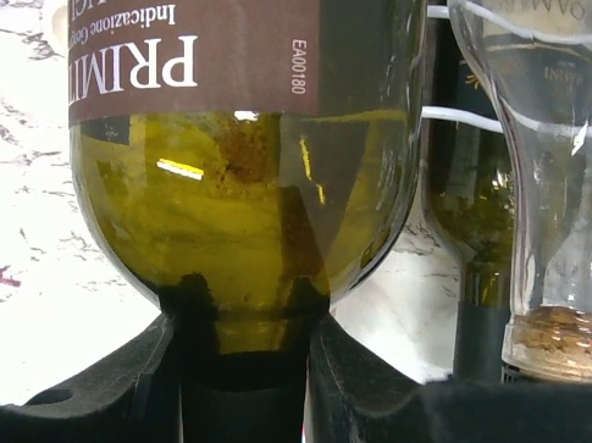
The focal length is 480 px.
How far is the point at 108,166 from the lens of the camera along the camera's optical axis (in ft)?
0.300

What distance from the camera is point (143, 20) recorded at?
7.9 centimetres

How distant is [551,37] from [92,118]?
0.388 feet

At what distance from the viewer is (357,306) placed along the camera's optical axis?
11.66 inches

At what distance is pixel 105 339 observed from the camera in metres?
0.313

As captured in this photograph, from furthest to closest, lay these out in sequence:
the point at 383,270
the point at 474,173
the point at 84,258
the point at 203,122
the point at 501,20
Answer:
1. the point at 84,258
2. the point at 383,270
3. the point at 474,173
4. the point at 501,20
5. the point at 203,122

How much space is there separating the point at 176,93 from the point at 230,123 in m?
0.010

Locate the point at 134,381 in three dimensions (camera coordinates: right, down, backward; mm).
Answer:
(-27, 27, -79)

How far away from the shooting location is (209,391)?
4.26 inches

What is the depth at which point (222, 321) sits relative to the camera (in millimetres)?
103

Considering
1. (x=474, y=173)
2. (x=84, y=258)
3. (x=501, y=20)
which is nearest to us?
(x=501, y=20)

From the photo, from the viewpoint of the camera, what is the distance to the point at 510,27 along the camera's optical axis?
137 mm

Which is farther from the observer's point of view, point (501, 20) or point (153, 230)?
point (501, 20)

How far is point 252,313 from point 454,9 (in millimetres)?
117

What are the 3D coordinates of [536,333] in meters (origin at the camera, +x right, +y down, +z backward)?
(0.065, 0.031, -0.131)

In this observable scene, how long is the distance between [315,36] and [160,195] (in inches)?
1.56

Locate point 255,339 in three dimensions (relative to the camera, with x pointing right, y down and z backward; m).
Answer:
(-0.009, 0.026, -0.105)

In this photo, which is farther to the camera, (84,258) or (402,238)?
(84,258)

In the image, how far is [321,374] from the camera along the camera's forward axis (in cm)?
8.8

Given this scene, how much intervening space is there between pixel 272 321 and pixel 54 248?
271 millimetres

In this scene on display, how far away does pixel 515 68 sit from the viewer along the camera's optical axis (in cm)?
13.8

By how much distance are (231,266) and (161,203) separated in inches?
0.71

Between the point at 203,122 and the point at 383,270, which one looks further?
the point at 383,270
